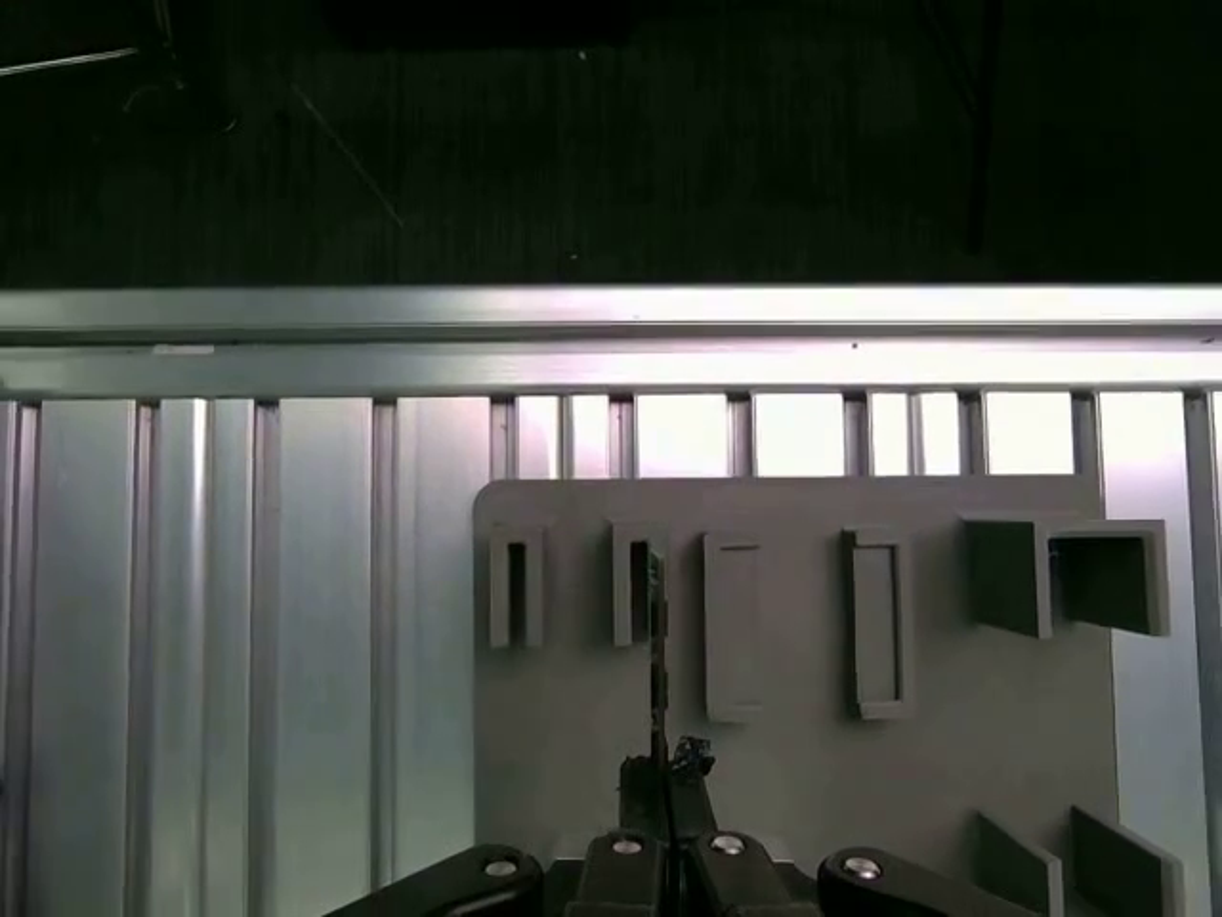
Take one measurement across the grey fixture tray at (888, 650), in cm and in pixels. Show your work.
True size ≈ 20.6 cm
Edge pixels: (475, 699), (1109, 695)
Size in pixels = sqrt((1109 - 475)^2 + (699 - 695)^2) = 634 px
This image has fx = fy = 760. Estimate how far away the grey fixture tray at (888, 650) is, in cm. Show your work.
Distance = focal length * true size / size in pixels = 760 * 20.6 / 634 = 24.7 cm
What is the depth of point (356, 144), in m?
1.051
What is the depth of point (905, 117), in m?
1.068
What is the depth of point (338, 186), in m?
1.047
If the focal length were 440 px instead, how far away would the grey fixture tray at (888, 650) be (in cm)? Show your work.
Distance = focal length * true size / size in pixels = 440 * 20.6 / 634 = 14.3 cm
